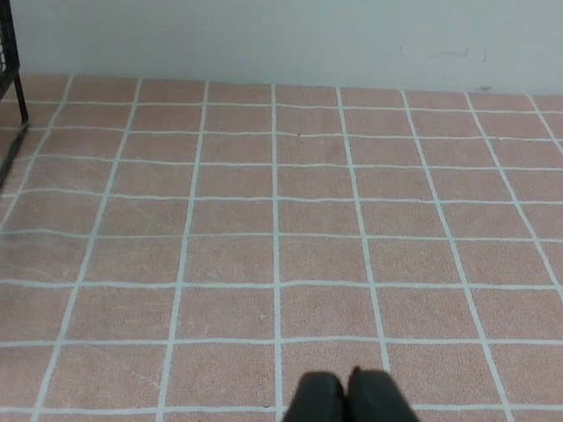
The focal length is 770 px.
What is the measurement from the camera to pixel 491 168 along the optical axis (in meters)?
0.530

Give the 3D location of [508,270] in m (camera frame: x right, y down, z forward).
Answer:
(0.131, 0.034, 0.438)

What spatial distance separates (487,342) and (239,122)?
270 millimetres

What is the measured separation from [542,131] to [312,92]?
184mm

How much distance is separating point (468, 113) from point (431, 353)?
0.275 m

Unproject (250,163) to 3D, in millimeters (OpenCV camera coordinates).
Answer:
(-21, -32, 531)

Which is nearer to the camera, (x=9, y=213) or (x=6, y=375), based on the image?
(x=6, y=375)

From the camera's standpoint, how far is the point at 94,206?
0.485 metres

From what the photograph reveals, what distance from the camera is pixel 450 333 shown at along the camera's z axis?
39.3 cm

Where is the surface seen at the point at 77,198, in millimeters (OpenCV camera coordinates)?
(-127, -8, 491)

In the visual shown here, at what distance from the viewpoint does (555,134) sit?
575 mm

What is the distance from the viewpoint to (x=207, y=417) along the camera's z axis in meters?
0.344

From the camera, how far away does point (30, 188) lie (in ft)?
1.643

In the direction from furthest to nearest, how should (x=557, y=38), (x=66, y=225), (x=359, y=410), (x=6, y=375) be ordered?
(x=557, y=38)
(x=66, y=225)
(x=6, y=375)
(x=359, y=410)

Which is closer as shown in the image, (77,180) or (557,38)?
(77,180)

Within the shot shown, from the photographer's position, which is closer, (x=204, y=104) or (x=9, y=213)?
(x=9, y=213)

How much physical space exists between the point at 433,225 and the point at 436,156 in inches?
3.47

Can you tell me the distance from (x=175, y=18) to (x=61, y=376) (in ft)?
1.049

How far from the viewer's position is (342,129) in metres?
0.574

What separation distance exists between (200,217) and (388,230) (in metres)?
0.115

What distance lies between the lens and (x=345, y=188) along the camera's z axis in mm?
507

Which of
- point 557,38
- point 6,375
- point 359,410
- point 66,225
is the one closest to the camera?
point 359,410

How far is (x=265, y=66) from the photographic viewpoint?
2.016 feet
